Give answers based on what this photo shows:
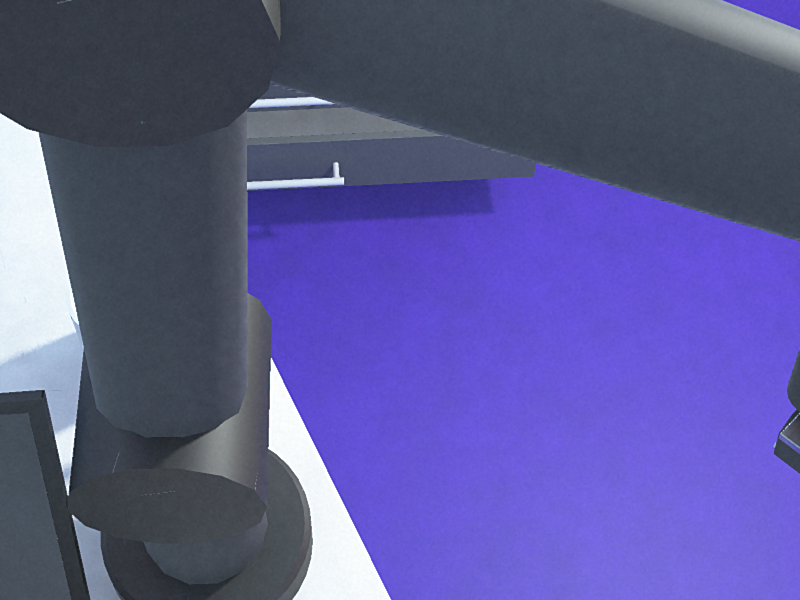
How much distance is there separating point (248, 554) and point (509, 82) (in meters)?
0.472

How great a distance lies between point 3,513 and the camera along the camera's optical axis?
2.545 feet

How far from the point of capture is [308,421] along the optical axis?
1.988 metres

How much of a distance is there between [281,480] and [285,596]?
0.243 ft

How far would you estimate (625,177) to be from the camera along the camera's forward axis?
0.507 metres

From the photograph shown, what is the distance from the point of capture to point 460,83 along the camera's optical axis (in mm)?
456

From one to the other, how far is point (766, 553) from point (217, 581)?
4.006ft

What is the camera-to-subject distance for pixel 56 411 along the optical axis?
0.954m

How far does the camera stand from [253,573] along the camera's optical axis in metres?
0.861

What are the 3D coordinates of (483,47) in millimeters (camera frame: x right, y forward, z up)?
(27, 451, 82)

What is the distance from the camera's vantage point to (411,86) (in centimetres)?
45.4

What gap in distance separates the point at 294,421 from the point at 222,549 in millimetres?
153

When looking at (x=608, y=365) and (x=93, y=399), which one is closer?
(x=93, y=399)

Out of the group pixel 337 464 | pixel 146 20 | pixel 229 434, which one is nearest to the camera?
pixel 146 20

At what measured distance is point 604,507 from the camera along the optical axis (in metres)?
1.928

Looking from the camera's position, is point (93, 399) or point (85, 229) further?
point (93, 399)

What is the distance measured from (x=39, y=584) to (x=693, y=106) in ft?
1.661

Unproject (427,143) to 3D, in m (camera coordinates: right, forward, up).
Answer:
(0.038, 1.943, 0.218)

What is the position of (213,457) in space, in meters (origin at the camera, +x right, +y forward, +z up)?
(-0.091, 0.678, -0.077)

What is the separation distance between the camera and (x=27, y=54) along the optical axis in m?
0.409

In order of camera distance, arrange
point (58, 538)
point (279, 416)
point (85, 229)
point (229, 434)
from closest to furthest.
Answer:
point (85, 229) < point (229, 434) < point (58, 538) < point (279, 416)

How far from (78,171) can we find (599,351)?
5.299 ft
